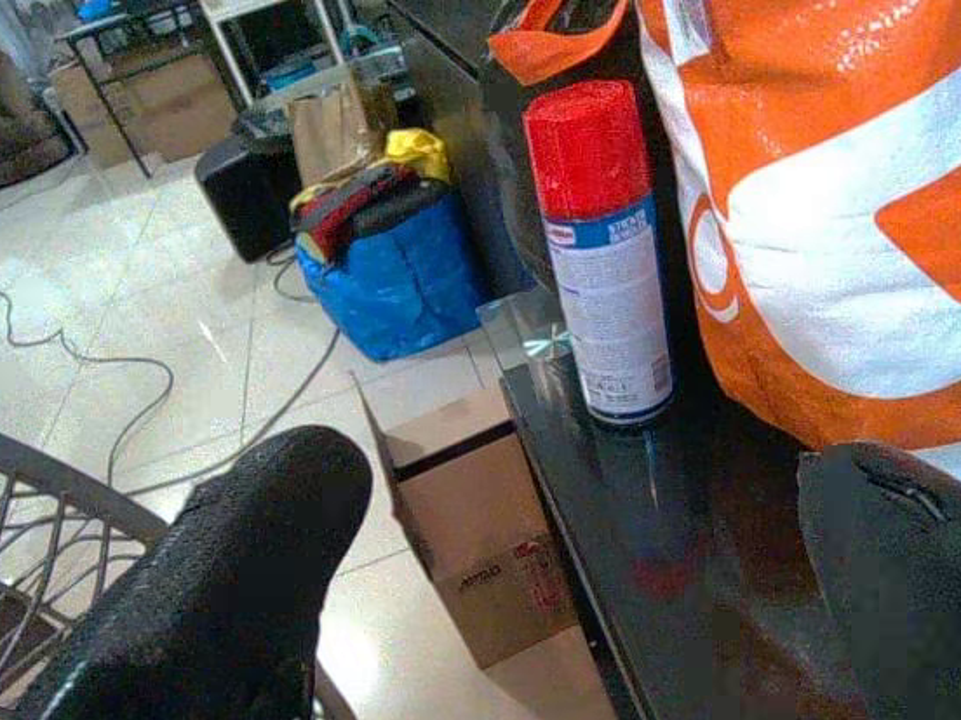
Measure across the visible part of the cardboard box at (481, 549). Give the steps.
True size ≈ 34.6 cm
Opposite edges: (436, 413), (515, 650)
Size in pixels = √((515 - 436)² + (650 - 413)²) = 250 px
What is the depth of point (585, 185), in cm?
34.3
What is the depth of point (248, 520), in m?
0.07
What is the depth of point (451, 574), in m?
0.84
